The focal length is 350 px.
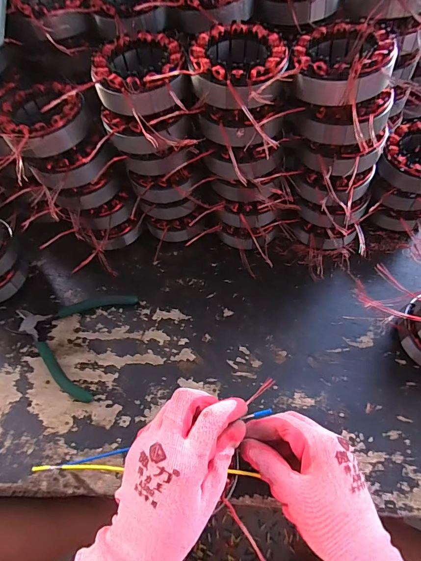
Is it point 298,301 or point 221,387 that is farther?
point 298,301

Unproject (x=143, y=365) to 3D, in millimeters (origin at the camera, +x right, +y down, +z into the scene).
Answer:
(-77, 97, 394)

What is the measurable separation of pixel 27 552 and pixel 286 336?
39.2cm

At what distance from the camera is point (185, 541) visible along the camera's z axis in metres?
0.241

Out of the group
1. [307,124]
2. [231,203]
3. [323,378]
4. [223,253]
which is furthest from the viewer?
[223,253]

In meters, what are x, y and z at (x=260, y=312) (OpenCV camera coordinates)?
(0.061, 0.039, 0.422)

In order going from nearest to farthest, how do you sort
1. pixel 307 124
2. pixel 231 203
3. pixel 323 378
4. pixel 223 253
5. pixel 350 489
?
1. pixel 350 489
2. pixel 307 124
3. pixel 323 378
4. pixel 231 203
5. pixel 223 253

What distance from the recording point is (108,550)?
243mm

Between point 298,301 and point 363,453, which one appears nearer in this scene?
point 363,453

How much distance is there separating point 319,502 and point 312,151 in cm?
31.2

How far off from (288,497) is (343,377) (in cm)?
15.2

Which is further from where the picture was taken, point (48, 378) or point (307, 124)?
point (48, 378)

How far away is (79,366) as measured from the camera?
1.298 ft

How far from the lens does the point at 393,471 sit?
324mm

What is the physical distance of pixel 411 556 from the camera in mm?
411

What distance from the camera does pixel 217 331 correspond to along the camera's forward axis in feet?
1.346

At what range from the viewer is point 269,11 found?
0.379m

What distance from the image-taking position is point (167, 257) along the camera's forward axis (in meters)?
0.472

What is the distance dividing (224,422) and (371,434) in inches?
6.85

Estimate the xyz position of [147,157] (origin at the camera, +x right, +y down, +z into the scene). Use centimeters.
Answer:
(-6.5, -12.9, 36.2)

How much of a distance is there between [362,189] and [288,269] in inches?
5.07

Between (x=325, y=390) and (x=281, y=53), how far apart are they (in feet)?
1.068

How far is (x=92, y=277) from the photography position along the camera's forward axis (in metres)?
0.457
